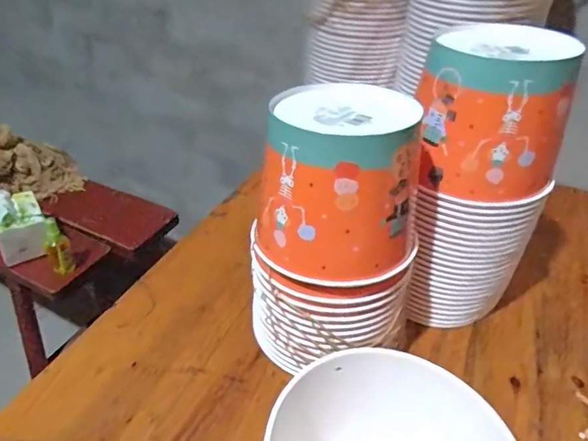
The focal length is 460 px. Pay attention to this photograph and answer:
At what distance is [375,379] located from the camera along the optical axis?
36.2cm

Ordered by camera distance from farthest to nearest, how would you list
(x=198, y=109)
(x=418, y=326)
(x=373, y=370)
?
1. (x=198, y=109)
2. (x=418, y=326)
3. (x=373, y=370)

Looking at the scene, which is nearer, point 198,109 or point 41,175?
point 41,175

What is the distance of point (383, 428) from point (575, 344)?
333 mm

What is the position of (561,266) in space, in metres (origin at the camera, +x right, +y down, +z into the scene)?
(0.367, 0.063, 0.668)

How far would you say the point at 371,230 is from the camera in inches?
15.62

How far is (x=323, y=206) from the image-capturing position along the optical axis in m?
0.38

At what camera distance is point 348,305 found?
1.439 ft

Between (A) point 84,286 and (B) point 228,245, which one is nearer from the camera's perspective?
(B) point 228,245

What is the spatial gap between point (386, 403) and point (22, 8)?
133.8 cm

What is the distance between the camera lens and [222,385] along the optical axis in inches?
19.10

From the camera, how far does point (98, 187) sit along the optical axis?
1171 millimetres

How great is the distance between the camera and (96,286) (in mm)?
977

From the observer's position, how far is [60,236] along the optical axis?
0.85m

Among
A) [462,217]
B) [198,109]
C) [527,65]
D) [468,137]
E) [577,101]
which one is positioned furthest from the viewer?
[198,109]

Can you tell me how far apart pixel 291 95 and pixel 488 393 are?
36.6 cm

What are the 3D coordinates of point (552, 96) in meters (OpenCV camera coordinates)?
(0.224, -0.108, 0.421)

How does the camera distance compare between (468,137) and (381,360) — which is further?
(468,137)

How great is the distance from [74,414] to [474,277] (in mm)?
448

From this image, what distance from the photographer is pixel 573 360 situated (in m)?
0.54

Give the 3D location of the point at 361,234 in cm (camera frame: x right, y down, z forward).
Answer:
(5.7, 1.2, 39.8)

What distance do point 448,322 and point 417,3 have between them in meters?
0.43

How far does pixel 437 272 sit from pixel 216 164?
0.93 m
